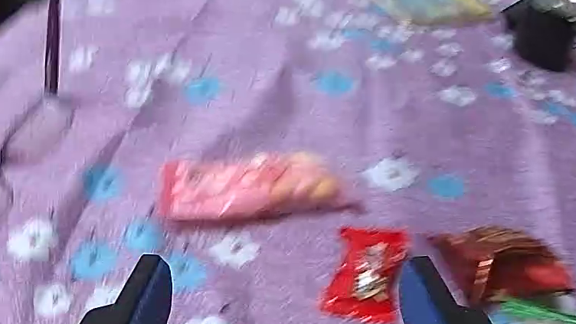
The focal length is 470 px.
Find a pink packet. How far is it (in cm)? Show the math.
Location: (263, 184)
Endpoints: (159, 193), (336, 180)
Span in pixels = sqrt((336 - 159)^2 + (193 - 180)^2) = 177 px
Actual span ≈ 8.6 cm
Depth = focal length * actual span / span in pixels = 470 * 8.6 / 177 = 22.8 cm
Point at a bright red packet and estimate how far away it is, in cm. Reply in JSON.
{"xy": [361, 287], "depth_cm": 18.5}
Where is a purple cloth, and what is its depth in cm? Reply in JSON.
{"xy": [225, 41], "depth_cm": 34.4}
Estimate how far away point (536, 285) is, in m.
0.18
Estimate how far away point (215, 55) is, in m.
0.33
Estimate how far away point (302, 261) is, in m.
0.21
